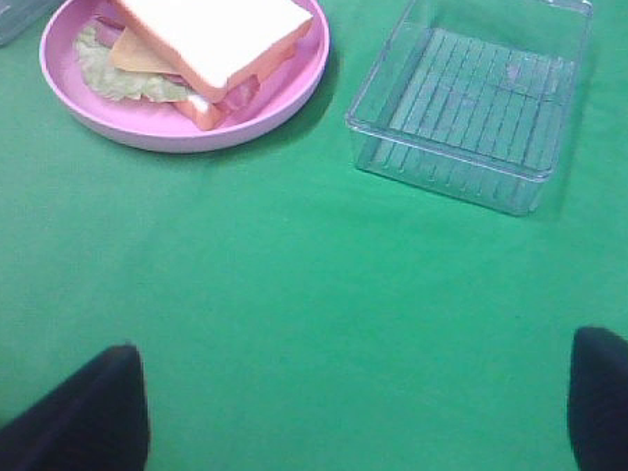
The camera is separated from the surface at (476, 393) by 371 millimetres.
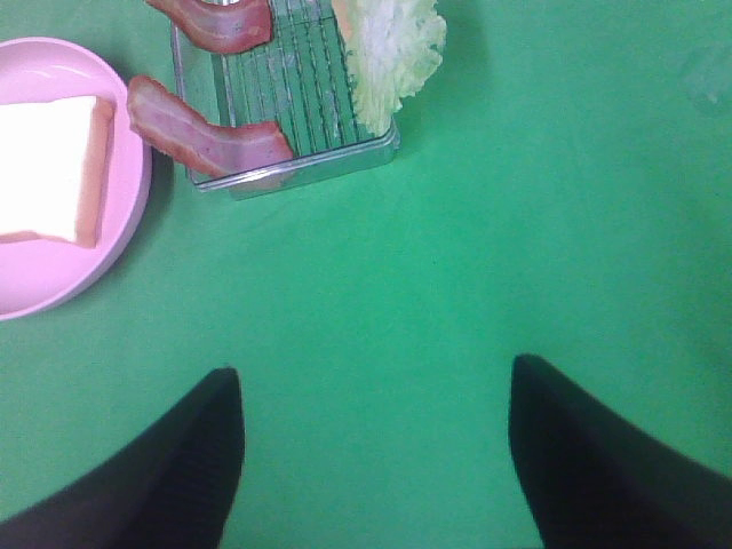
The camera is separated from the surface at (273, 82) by 410 millimetres.
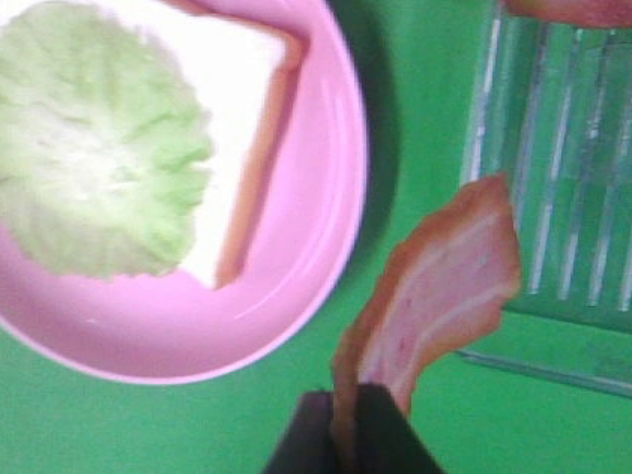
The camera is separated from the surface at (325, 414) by 106 millimetres.
